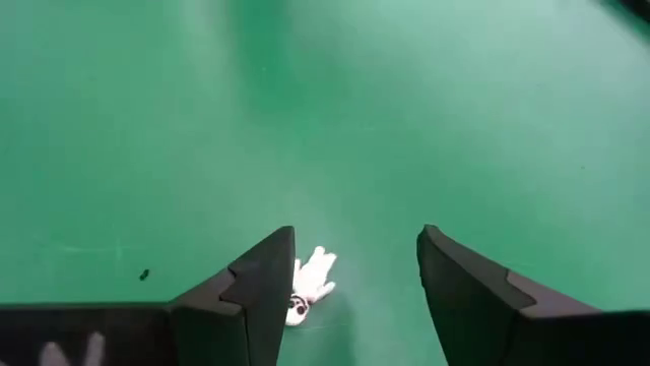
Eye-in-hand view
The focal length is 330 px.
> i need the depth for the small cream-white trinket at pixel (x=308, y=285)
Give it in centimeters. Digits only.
13.9
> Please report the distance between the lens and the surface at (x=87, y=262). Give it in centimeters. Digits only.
12.9
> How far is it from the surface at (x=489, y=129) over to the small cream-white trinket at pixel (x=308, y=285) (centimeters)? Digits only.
16.3
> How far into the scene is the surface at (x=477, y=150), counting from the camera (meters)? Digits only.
0.207
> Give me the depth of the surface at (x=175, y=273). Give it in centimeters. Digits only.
13.3
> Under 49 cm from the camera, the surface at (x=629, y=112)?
Yes.
